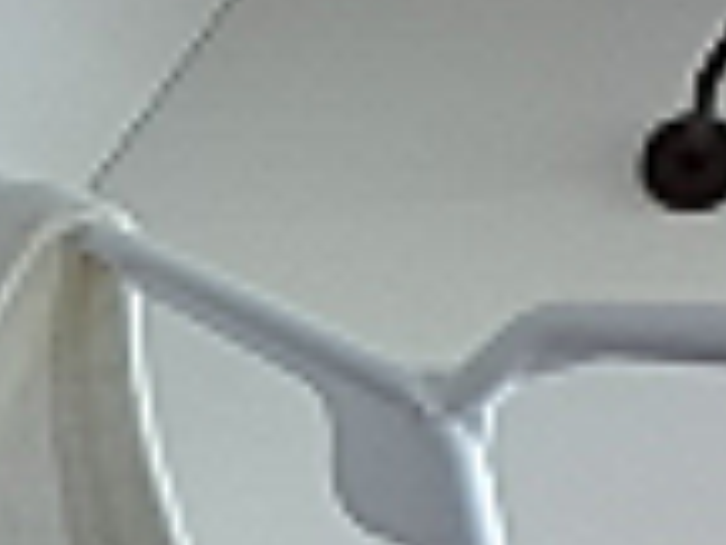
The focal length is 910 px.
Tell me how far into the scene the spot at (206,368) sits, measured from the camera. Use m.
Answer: Roughly 0.469 m.
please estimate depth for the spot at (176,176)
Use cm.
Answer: It's 49.7 cm away.
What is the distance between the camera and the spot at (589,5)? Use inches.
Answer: That's 17.0 in.
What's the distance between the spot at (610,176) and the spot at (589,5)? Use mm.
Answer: About 83 mm apart.
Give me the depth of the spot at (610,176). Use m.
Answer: Maybe 0.411 m.
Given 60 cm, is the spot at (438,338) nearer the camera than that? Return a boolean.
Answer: True
